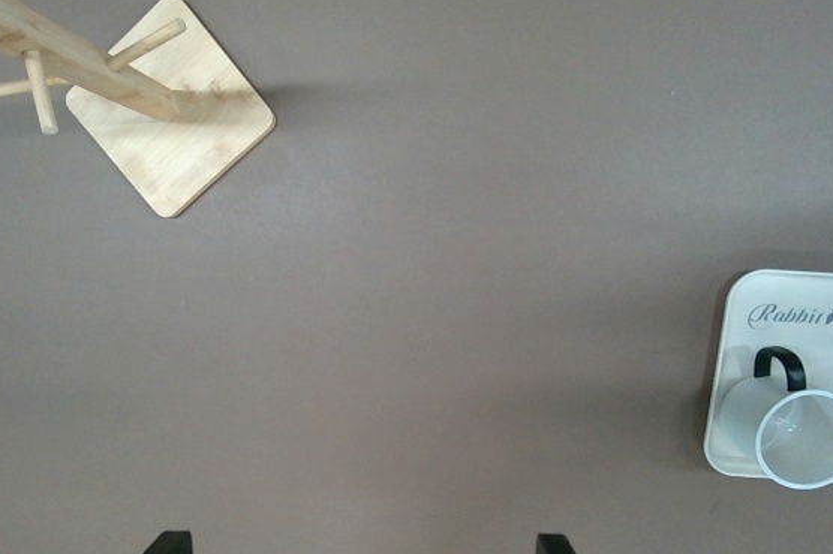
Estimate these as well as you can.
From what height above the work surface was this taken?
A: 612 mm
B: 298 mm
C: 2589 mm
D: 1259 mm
A
